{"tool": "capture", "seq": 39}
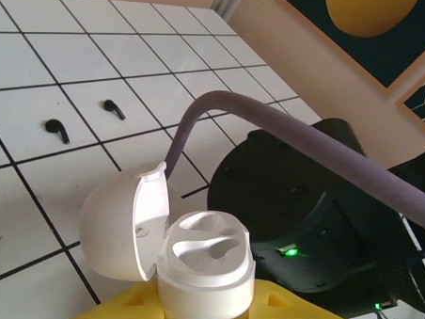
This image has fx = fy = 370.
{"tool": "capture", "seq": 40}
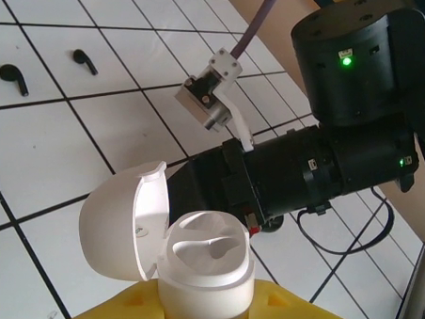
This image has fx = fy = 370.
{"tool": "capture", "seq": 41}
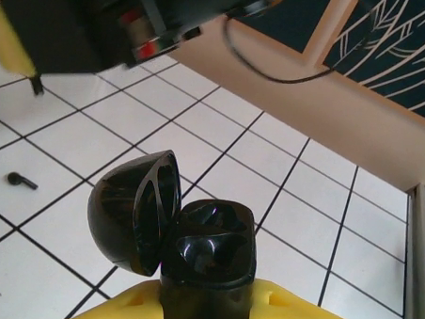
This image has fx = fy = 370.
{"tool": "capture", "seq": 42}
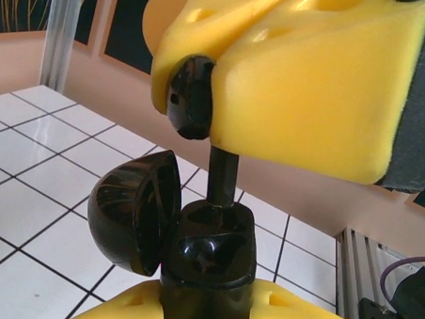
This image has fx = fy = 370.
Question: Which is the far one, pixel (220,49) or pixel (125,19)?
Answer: pixel (125,19)

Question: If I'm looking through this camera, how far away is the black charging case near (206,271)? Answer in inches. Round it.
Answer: 3

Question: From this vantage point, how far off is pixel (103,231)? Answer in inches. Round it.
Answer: 3

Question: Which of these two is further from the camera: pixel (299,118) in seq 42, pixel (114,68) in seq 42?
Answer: pixel (114,68) in seq 42

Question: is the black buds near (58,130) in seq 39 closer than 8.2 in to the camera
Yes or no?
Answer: no

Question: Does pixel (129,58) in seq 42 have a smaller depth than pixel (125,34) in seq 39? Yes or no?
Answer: no

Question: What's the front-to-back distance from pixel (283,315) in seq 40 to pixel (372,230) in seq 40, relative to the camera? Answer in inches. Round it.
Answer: 20

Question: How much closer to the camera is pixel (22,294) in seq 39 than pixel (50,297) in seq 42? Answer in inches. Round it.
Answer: 4

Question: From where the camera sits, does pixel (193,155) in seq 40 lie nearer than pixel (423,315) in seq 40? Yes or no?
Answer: yes

